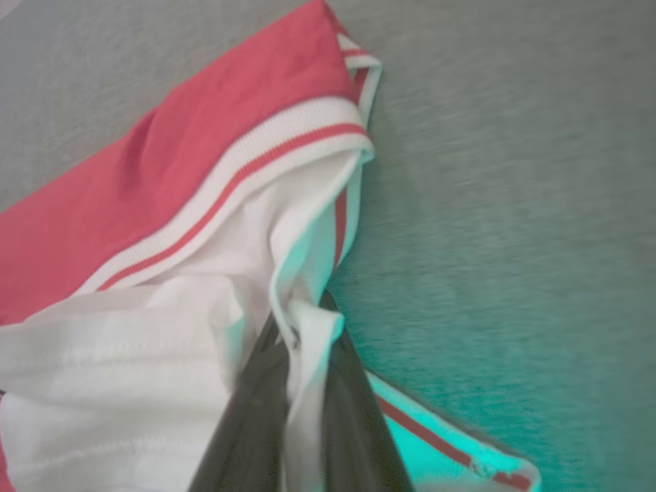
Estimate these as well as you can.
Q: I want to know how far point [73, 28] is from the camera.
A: 6.7 inches, roughly.
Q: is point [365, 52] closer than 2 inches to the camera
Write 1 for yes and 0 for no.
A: 0
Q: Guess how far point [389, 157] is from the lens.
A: Somewhere near 4.1 inches.
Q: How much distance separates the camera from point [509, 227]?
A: About 3.7 inches.
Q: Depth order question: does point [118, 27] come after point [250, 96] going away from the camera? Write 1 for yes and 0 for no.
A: 1
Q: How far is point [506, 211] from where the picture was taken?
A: 3.7 inches or so.
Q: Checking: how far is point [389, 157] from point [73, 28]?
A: My estimate is 7.4 inches.
